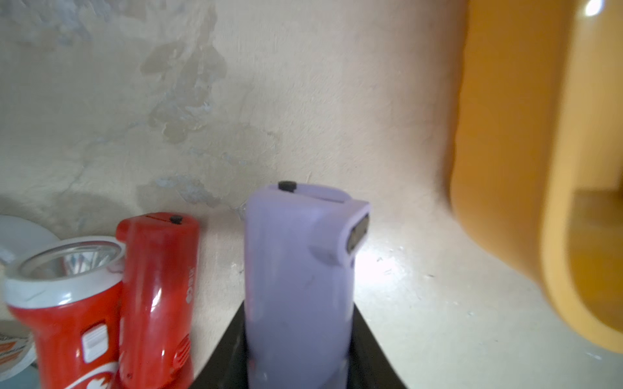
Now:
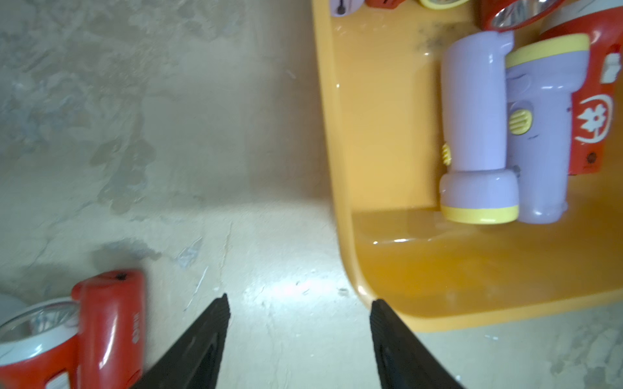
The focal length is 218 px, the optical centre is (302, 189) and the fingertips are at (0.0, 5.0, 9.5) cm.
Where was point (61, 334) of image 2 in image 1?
[103, 279]
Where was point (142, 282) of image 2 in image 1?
[198, 231]
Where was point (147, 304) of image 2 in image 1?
[199, 258]
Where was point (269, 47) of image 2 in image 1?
out of view
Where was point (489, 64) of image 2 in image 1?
out of view
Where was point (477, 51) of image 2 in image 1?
out of view
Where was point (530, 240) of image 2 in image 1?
out of view
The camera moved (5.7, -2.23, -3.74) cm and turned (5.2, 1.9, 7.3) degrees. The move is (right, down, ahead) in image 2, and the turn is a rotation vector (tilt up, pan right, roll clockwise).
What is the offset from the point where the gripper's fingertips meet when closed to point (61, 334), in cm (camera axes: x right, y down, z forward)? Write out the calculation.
Same point in image 1: (103, 279)
Lens distortion: small
Without the rotation = (103, 279) rotated by (-5.2, -1.9, -7.3) degrees = (94, 334)
Shift in x = 94 − 61 = 33 px
Pixels from centre = 94 − 302 = -208 px
Depth = (focal length × move right − pixels from centre × move ahead) / shift = (218 × 5.7 − (-208) × (-3.74)) / 33 = (1242.6 − 777.92) / 33 = 464.68 / 33 = 14.1 cm
Right of the camera ≈ -15.6 cm
Down from the camera ≈ 8.9 cm
Offset = (right, down, depth) − fingertips = (-15.6, 8.9, 14.1) − (0.0, 5.0, 9.5) = (-15.6, 3.9, 4.6) cm
Between the fingers? no
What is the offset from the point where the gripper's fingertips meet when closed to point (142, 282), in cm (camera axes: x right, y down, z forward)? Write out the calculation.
Same point in image 1: (198, 231)
Lens distortion: small
Without the rotation = (198, 231) rotated by (-5.2, -1.9, -7.3) degrees = (194, 267)
Shift in x = 194 − 142 = 52 px
Pixels from centre = 194 − 302 = -108 px
Depth = (focal length × move right − pixels from centre × move ahead) / shift = (218 × 5.7 − (-108) × (-3.74)) / 52 = (1242.6 − 403.92) / 52 = 838.68 / 52 = 16.1 cm
Right of the camera ≈ -11.8 cm
Down from the camera ≈ 6.5 cm
Offset = (right, down, depth) − fingertips = (-11.8, 6.5, 16.1) − (0.0, 5.0, 9.5) = (-11.8, 1.5, 6.6) cm
Between the fingers? no
